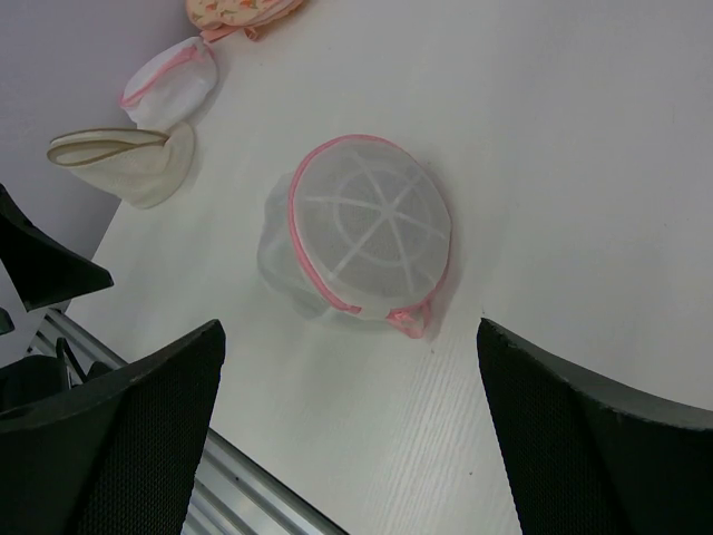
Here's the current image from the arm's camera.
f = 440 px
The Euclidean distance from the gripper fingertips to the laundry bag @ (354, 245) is 19cm.
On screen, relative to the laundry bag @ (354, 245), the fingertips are lower.
